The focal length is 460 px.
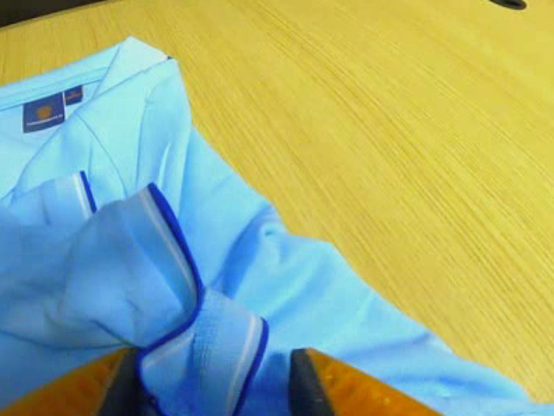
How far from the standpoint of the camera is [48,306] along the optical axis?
153mm

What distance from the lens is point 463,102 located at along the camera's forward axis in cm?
26.4

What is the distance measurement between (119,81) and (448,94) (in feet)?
0.70

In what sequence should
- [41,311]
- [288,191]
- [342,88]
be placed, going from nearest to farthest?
[41,311] → [288,191] → [342,88]

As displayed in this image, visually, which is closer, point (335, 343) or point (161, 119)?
point (335, 343)

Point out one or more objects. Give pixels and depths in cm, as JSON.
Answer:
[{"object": "wooden bench", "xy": [516, 182], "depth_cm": 22.2}, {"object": "light blue shirt", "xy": [293, 308], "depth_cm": 17.7}]

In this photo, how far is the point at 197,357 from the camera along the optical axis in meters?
0.13

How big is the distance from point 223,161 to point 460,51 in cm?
21.6

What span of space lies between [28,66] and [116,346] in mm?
254

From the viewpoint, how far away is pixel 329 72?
0.921ft

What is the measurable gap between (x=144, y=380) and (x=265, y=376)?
0.05m

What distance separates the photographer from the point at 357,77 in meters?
0.28

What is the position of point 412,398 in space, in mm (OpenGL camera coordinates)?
(39, -60, -111)

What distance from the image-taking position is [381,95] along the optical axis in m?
0.27

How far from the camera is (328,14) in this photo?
0.33m

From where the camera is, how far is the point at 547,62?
30.8 centimetres

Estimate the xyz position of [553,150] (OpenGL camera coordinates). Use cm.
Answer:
(17.4, 3.4, -23.9)

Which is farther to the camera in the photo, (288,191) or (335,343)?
(288,191)
